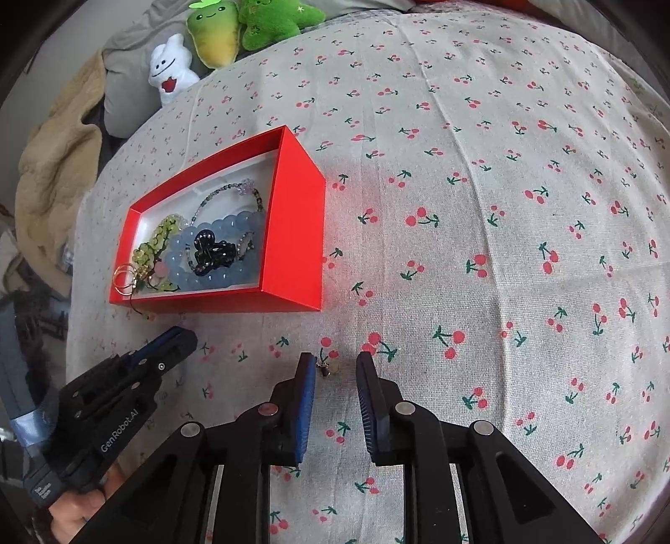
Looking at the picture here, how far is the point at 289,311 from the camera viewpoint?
14.6cm

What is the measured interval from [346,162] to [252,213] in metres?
0.08

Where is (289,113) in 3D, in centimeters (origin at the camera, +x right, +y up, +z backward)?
(-4.5, 17.4, -20.1)

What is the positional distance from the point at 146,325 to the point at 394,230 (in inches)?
9.15

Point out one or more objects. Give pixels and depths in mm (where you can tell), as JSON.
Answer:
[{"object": "cloth", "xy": [502, 209], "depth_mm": 119}, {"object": "beige blanket", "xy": [54, 167]}]

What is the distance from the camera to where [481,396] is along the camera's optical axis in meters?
0.10

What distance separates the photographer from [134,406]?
0.10m

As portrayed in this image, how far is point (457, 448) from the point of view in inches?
2.39

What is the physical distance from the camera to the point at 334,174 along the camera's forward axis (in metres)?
0.16

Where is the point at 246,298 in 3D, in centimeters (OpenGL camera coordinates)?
(-4.1, -0.2, -11.3)

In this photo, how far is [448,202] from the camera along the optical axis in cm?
13.1

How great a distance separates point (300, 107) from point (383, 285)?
19.6 centimetres

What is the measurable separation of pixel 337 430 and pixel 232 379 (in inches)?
2.94

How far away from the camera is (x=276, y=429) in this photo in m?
0.07

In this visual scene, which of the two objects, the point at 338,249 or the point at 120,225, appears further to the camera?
the point at 120,225

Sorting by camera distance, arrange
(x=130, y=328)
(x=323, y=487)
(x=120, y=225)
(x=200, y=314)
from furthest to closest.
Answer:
(x=120, y=225) > (x=130, y=328) > (x=200, y=314) > (x=323, y=487)

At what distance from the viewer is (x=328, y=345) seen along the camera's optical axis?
134mm

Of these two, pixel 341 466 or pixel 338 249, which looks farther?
pixel 338 249
